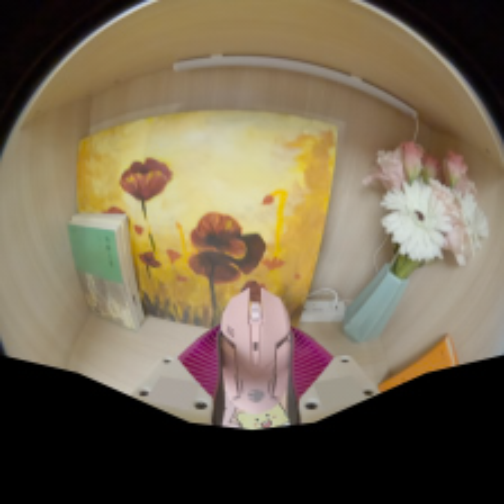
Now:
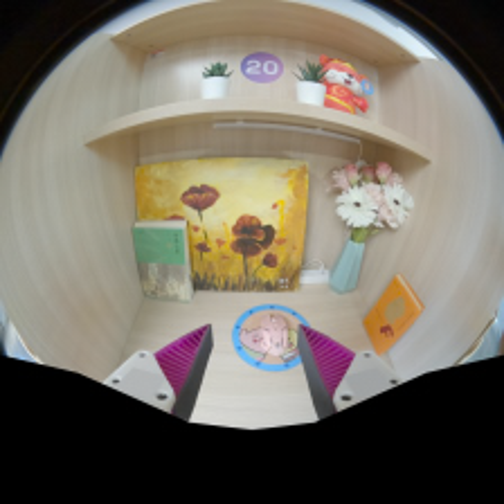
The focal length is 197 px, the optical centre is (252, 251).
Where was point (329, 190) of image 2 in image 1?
[368, 182]
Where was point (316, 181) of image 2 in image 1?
[345, 165]
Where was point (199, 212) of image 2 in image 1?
[142, 204]
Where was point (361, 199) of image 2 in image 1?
[424, 207]
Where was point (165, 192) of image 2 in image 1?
[103, 172]
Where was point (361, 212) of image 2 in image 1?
[426, 232]
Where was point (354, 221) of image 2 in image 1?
[414, 247]
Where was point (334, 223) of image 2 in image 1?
[363, 238]
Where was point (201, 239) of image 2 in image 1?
[147, 247]
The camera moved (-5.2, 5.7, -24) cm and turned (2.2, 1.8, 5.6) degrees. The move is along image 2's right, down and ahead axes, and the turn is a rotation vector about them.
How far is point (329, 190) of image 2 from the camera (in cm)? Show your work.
In image 1: (368, 182)
Lens distortion: too large to triangulate
Depth by eye ≈ 55.4 cm
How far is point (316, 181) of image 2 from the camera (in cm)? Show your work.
In image 1: (345, 165)
Lens distortion: too large to triangulate
Depth by eye ≈ 54.3 cm
